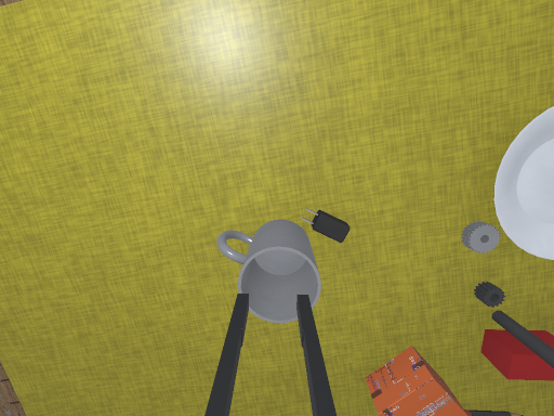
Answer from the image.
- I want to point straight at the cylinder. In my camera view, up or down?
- Down.
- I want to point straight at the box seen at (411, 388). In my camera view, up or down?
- Down.
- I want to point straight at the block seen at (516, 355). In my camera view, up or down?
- Down.
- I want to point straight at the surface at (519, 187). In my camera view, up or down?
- Up.
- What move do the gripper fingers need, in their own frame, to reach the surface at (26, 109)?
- 0.306 m to the left, 0.143 m up, 0.196 m forward.
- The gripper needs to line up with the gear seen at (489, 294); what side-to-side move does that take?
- 0.277 m to the right.
